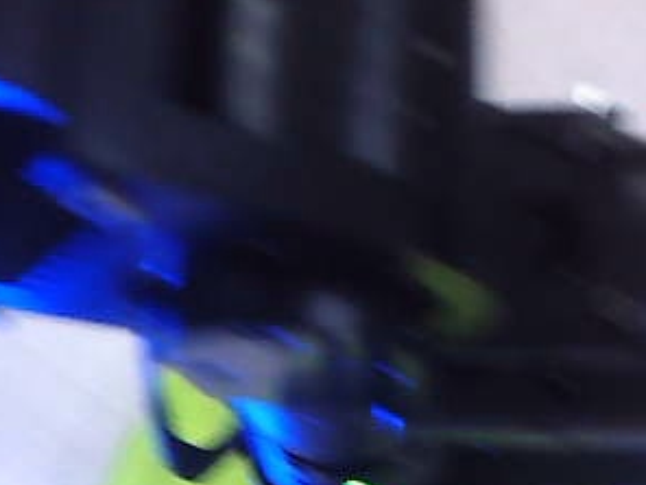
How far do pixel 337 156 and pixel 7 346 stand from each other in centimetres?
28.6

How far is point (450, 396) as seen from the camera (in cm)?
15.5

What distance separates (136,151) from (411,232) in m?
0.031

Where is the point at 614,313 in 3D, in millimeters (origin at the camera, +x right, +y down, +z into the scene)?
(47, 11, 159)

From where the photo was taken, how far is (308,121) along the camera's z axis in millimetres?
105

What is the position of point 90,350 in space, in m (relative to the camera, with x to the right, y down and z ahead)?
(-0.086, 0.040, 0.366)

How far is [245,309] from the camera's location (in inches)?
4.10

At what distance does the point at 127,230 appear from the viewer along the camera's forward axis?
102 mm

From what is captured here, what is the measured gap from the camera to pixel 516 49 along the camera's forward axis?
1.436 feet

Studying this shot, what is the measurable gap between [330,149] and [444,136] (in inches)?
0.61

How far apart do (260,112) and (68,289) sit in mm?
32

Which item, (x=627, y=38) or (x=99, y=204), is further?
(x=627, y=38)

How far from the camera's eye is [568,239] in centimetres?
16.2

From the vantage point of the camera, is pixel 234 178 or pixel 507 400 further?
pixel 507 400

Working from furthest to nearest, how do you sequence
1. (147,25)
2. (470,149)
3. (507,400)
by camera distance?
1. (507,400)
2. (470,149)
3. (147,25)

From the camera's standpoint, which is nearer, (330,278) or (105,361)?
(330,278)

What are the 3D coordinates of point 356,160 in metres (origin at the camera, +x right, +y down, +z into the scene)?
(0.004, -0.009, 0.106)

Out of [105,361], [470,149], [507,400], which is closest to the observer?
[470,149]

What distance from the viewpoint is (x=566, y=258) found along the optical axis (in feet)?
0.527

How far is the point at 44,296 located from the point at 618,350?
91 millimetres

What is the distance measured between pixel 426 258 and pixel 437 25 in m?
0.028

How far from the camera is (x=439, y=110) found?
11.4 cm

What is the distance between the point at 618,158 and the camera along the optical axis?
16.6 centimetres
